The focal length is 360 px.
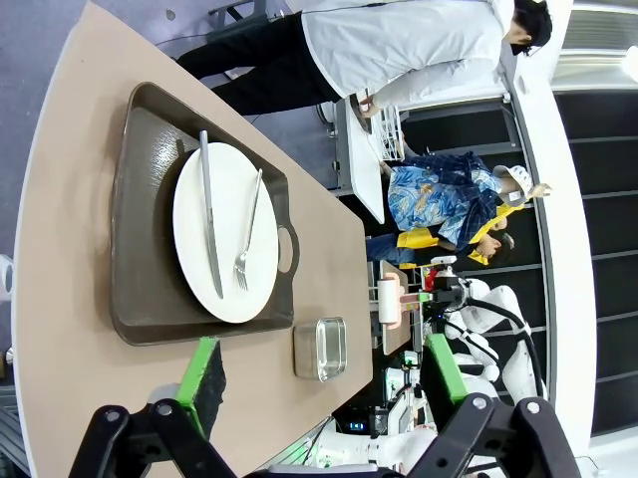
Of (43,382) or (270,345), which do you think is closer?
(43,382)

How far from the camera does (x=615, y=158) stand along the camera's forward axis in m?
3.453

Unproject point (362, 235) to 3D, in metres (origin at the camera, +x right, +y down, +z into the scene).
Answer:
(0.162, -0.032, 1.310)

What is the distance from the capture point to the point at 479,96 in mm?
4551

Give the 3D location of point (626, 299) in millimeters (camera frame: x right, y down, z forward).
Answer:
(3744, 666, 3210)

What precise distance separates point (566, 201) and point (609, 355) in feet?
6.522

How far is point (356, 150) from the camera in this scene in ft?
4.681

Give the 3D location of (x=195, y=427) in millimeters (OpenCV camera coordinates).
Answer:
(-34, 51, 88)

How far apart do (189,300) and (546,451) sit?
42.3 centimetres

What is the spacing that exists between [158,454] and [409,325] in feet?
9.706

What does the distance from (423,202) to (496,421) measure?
79.56 inches

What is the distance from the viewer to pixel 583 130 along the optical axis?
12.098 feet

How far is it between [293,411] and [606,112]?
533.1 cm

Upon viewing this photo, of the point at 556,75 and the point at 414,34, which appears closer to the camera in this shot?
the point at 414,34

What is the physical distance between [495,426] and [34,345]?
0.321 m

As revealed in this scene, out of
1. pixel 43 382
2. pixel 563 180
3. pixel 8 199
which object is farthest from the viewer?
pixel 563 180

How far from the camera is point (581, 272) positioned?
354.8cm

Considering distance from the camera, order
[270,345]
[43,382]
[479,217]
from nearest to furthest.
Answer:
[43,382] → [270,345] → [479,217]

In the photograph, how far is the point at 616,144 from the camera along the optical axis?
345.2 cm

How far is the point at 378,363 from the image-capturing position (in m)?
2.033

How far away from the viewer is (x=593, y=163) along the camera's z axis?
3599 millimetres

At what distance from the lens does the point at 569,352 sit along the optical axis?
3.479 meters

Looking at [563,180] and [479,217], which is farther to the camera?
[563,180]
